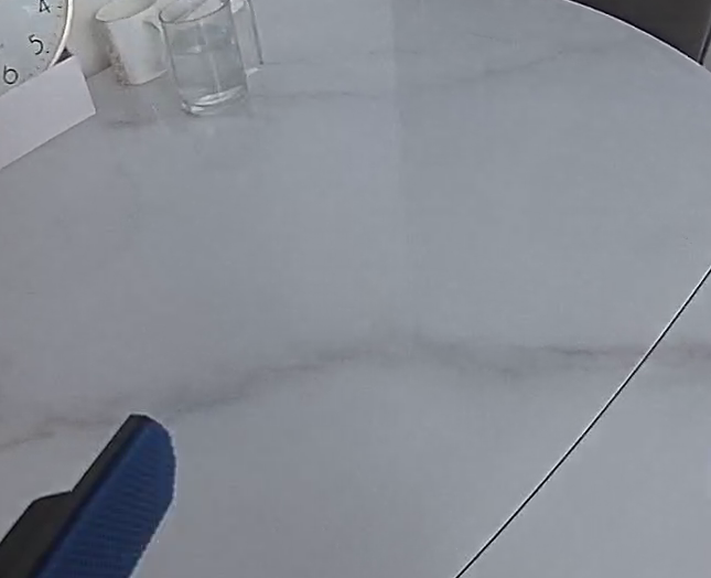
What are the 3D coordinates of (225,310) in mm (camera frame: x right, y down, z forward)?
(-106, 18, 545)

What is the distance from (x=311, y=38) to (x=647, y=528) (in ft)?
2.373

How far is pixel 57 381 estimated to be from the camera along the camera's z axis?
0.512 metres

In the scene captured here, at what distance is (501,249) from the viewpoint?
55.6 cm

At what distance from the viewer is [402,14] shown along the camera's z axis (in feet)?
2.892

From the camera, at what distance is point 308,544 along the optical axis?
0.404 m

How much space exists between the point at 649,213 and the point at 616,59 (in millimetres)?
292

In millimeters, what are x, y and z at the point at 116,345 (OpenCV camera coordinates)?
(-196, 48, 532)

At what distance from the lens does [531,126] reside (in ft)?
2.201

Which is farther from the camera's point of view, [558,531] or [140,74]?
[140,74]

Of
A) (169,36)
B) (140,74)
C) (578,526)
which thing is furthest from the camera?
(140,74)

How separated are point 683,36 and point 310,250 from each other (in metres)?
0.572

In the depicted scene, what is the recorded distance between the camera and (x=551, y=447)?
0.427 metres

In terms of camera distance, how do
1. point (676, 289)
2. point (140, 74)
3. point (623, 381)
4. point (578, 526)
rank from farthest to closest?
1. point (140, 74)
2. point (676, 289)
3. point (623, 381)
4. point (578, 526)

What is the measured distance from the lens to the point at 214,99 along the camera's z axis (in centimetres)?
75.0

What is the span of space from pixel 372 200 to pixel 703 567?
16.37 inches

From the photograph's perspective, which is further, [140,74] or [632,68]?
[140,74]

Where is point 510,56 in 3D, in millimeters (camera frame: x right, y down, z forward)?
(185, -281, 774)

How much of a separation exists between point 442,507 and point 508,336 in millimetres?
145

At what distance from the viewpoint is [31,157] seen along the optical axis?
746mm

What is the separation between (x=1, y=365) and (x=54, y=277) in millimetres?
104

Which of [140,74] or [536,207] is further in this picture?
[140,74]

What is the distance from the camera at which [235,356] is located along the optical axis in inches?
20.13
